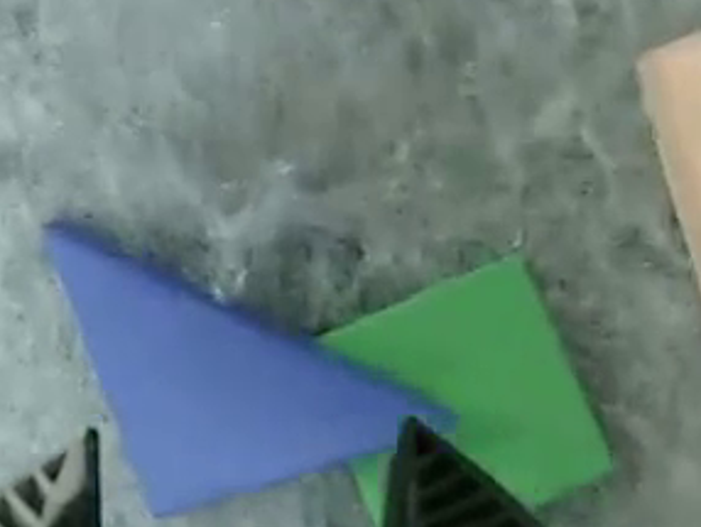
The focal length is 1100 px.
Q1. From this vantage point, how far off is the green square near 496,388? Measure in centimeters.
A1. 16.7 centimetres.

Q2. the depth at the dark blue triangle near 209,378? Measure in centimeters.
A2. 16.1 centimetres.

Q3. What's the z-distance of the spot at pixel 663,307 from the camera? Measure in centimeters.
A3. 18.1 centimetres.

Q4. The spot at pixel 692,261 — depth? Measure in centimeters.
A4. 18.0 centimetres.

